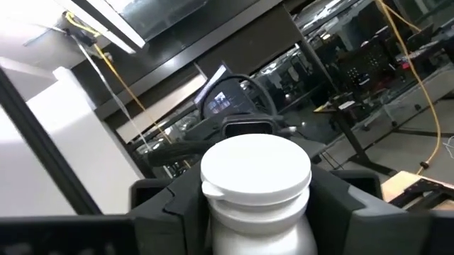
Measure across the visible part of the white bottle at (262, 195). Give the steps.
Physical size ≈ 3.4 cm
Edge pixels: (208, 199), (308, 192)
Apparent size = √((308 - 208)² + (199 - 192)²) = 100 px
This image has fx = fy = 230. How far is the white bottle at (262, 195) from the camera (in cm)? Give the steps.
Depth = focal length × physical size / apparent size = 230 × 3.4 / 100 = 7.8 cm
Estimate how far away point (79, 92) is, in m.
3.322
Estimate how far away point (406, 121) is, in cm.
277.4
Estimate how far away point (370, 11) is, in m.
3.335
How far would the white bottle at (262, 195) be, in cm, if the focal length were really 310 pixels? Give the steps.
Depth = focal length × physical size / apparent size = 310 × 3.4 / 100 = 10.5 cm
